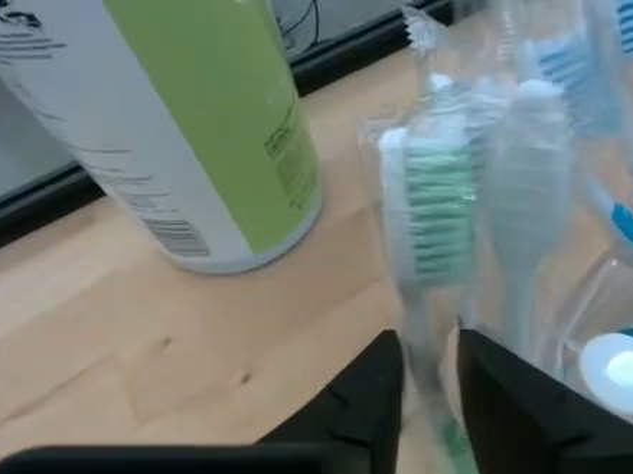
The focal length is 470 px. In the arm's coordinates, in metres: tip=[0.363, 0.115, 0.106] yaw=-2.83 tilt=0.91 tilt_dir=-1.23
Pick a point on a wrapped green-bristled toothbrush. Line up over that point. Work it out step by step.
Wrapped green-bristled toothbrush: pixel (433, 216)
Going straight down, the gripper lands at: (425, 349)
Error right in the image ≈ 0.002 m
Error up in the image ≈ 0.022 m
Image right, in the arm's axes = (cos(yaw), sin(yaw)) = (cos(-2.83), sin(-2.83)) = (-0.952, -0.307)
Image up, in the arm's axes = (-sin(yaw), cos(yaw)) = (0.307, -0.952)
Move = error right · image right + error up · image up = 0.002 · (-0.952, -0.307) + 0.022 · (0.307, -0.952) = (0.005, -0.022) m
New position = tip + move = (0.363, 0.115) + (0.005, -0.022) = (0.368, 0.093) m
Distance to move = √(0.005² + (-0.022)²) = 0.023 m
Lined up before the move (within 0.02 m)? 0.023 ≥ 0.02, so no
